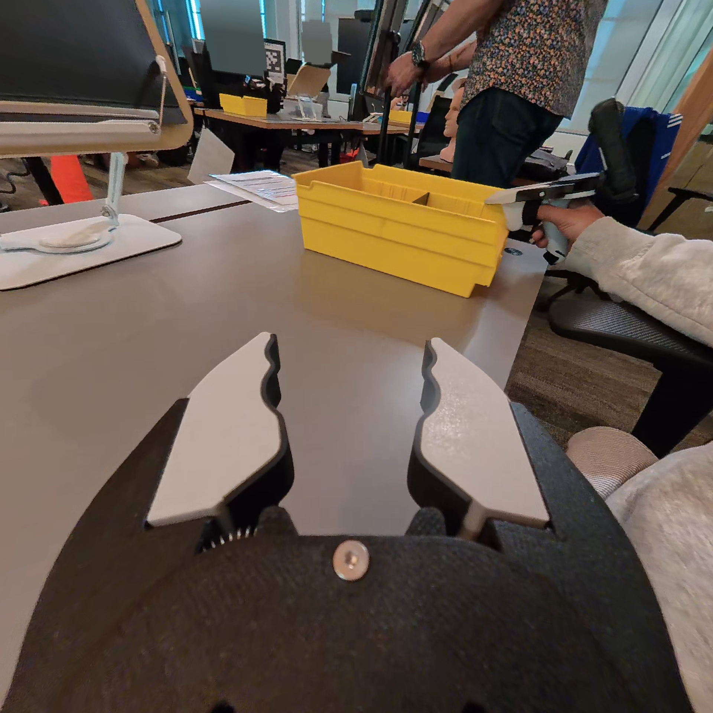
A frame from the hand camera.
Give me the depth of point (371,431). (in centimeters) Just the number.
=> 22.9
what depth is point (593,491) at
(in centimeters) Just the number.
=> 6.4
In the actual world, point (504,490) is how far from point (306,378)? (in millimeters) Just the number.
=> 214
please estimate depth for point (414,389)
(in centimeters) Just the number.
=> 26.7
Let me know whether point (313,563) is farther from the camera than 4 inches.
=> no
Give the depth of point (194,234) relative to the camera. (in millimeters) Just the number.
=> 480
